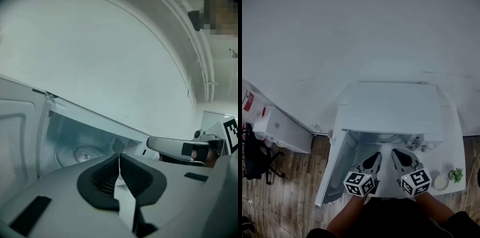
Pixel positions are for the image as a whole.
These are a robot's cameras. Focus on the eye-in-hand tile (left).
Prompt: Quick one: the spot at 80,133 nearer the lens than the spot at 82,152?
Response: no

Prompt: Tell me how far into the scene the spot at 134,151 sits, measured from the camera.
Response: Somewhere near 25.4 cm.

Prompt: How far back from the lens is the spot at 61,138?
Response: Its depth is about 29.6 cm.

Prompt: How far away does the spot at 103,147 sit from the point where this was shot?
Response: Looks like 40.0 cm.

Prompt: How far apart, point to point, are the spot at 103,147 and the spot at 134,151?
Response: It's about 20.9 cm.

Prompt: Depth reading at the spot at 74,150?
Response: Estimated at 30.1 cm.

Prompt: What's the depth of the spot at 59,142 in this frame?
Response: The spot at 59,142 sits about 27.6 cm away.

